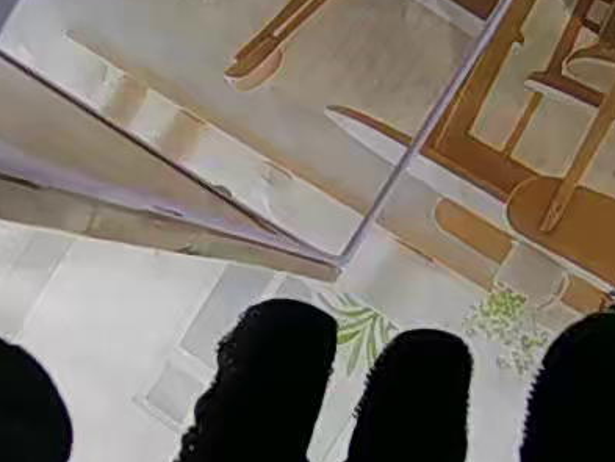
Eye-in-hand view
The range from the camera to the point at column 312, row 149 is 676 mm.
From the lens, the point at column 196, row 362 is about 662 mm away.
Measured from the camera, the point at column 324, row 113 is 680 mm away.
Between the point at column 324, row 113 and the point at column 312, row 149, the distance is 30 mm.
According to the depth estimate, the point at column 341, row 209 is 664 mm from the camera.
